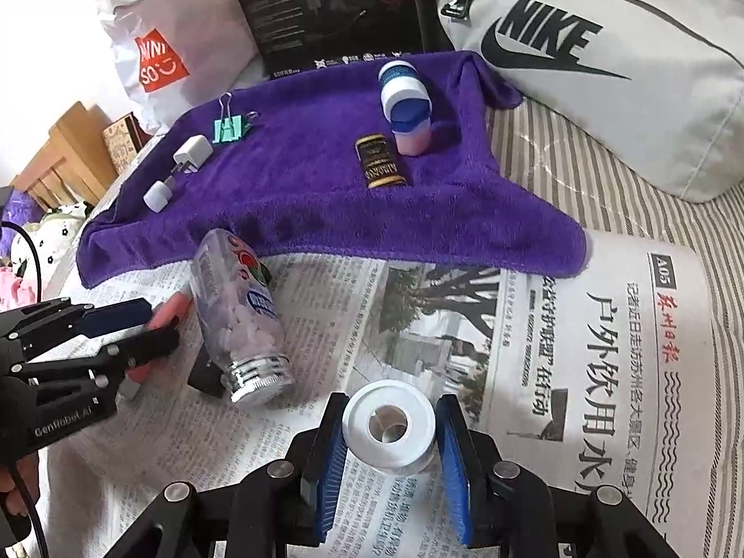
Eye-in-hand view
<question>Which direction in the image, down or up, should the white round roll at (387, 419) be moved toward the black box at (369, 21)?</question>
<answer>up</answer>
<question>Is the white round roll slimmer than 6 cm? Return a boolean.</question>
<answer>True</answer>
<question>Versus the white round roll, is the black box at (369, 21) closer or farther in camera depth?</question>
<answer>farther</answer>
